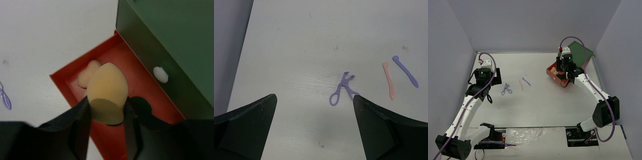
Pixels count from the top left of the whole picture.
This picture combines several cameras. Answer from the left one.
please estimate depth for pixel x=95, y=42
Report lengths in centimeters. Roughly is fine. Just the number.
37
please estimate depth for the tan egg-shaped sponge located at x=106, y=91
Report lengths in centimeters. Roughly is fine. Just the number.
12
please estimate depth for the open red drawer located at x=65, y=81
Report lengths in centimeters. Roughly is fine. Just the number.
28
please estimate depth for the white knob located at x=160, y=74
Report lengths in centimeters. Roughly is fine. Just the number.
17
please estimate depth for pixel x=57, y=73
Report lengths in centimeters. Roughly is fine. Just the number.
23
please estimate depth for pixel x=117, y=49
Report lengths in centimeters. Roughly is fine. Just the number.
29
